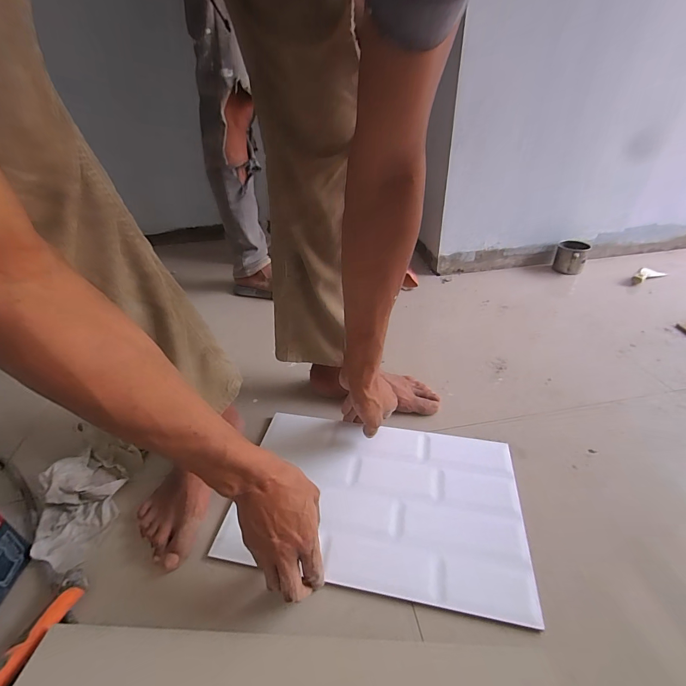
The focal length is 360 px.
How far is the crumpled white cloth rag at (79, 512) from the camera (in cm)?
50.9
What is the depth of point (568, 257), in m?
1.070
